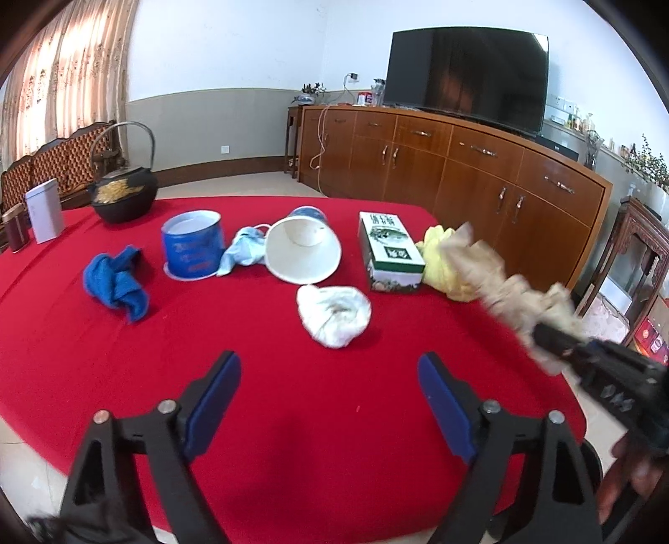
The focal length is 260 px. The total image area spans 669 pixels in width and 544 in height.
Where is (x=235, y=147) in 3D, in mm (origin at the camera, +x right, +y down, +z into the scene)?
(-945, -1443, 2248)

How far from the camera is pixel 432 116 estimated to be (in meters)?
1.002

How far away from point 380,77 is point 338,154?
0.864 metres

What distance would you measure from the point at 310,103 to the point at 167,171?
5.197ft

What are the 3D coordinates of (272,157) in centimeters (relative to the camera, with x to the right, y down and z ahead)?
(-59.4, -142.1, 251.5)

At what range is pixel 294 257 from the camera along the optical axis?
247mm

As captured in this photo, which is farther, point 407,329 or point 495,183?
point 495,183

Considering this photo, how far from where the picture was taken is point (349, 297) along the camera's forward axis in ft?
0.641

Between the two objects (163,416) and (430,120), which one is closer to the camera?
(163,416)

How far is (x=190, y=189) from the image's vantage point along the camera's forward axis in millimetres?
2005

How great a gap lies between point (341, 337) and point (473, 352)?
0.124 metres

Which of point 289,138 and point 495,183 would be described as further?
point 289,138

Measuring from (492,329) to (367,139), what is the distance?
1.566 meters

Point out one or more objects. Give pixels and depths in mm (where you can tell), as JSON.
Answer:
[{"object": "tipped white paper cup", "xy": [302, 251], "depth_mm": 244}, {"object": "pale blue mask", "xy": [242, 248], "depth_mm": 252}, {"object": "blue cloth", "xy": [116, 284], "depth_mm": 183}, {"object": "black kettle", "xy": [123, 193], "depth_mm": 317}, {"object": "blue tub", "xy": [192, 244], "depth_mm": 233}, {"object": "white tin", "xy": [44, 215]}]

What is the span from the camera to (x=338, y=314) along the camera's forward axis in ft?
0.631

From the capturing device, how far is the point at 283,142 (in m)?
2.458

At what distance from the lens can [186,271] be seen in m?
0.244

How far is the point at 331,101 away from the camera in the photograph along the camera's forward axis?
2.058 meters
